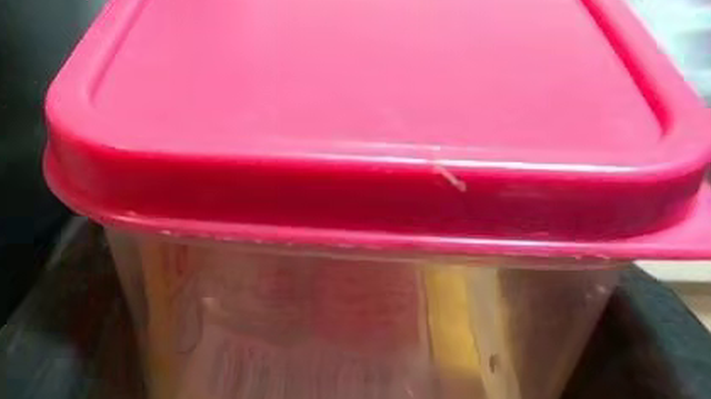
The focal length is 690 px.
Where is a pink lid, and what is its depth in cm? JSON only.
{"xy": [369, 70], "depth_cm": 6.9}
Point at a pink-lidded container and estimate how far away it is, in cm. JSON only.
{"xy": [369, 131], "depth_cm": 5.9}
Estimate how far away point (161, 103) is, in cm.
6.3
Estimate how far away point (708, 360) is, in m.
0.064
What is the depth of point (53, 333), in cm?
6.6
